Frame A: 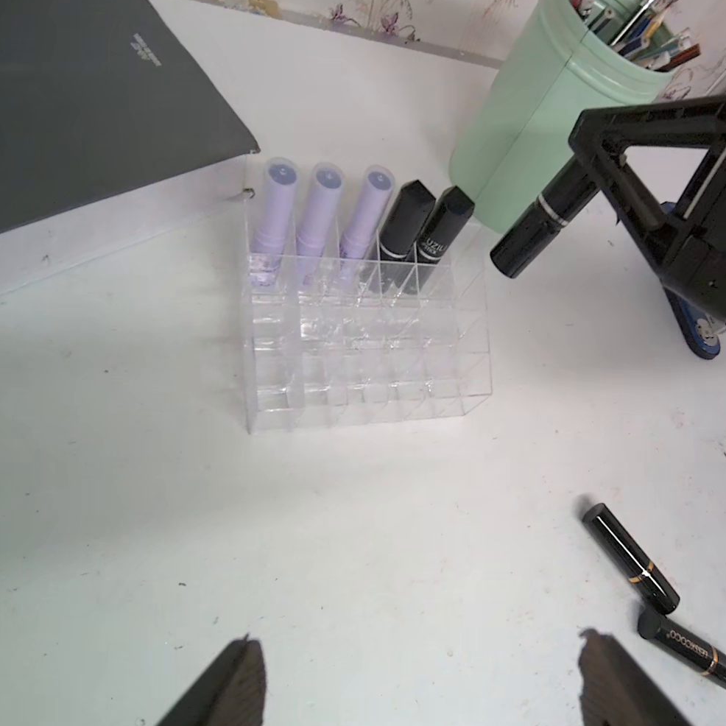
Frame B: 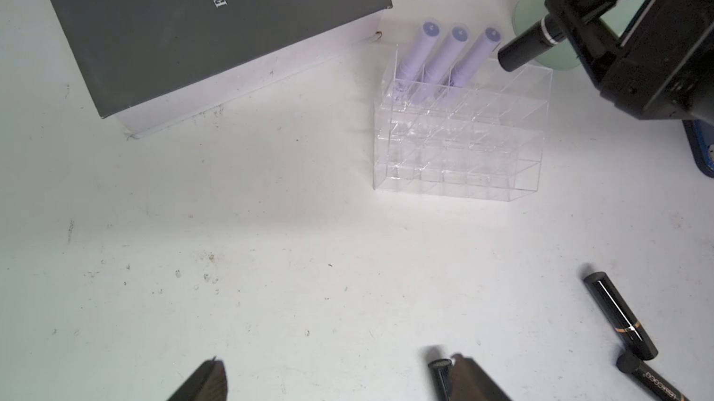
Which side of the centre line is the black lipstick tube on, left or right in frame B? Right.
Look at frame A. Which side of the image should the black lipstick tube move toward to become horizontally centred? Left.
